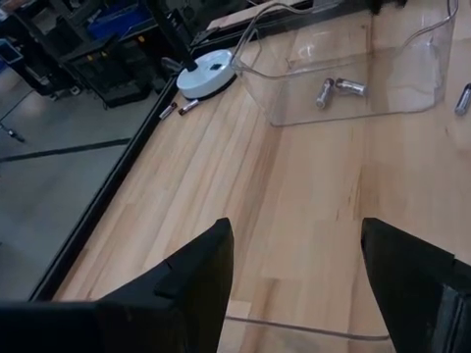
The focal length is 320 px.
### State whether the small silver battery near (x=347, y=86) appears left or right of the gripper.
right

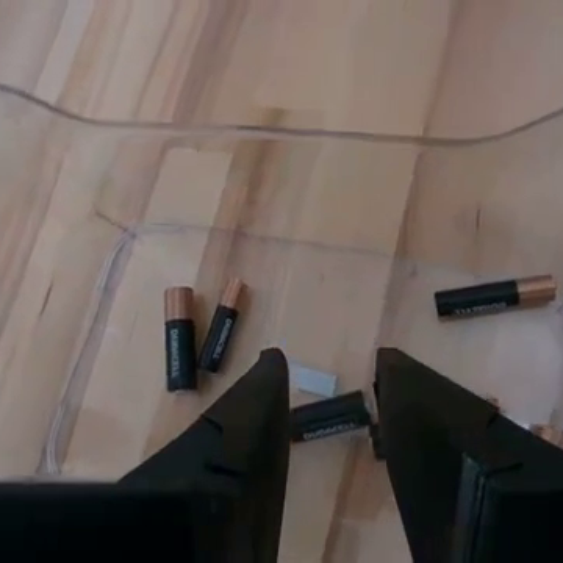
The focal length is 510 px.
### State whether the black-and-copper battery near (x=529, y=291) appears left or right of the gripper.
right

